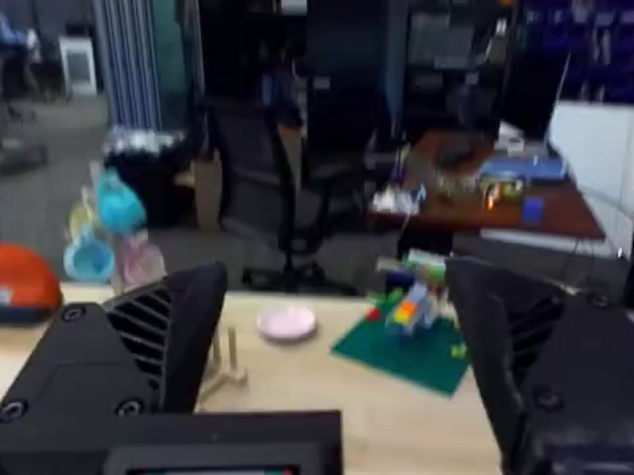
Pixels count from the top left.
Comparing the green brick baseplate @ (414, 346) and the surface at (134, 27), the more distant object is the surface at (134, 27).
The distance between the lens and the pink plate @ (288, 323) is 0.66 meters.
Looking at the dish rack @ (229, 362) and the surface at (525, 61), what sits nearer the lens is the dish rack @ (229, 362).
